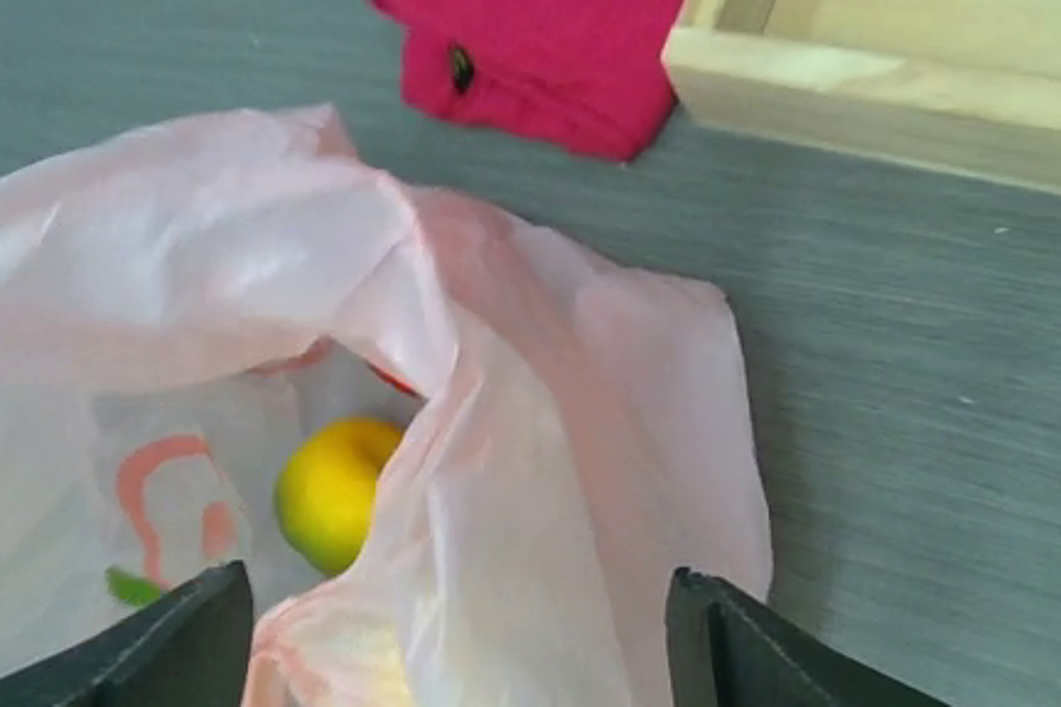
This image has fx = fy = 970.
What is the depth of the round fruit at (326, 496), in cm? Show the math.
Actual size ≈ 6.5 cm
Endpoints: (305, 557), (354, 416)
Size in pixels = √((354 − 305)² + (557 − 416)²) = 149 px
Distance from the camera = focal length × actual size ÷ size in pixels = 970 × 6.5 ÷ 149 = 42.3 cm
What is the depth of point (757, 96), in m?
0.361
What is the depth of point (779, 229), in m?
0.387
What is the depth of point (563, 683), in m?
0.270
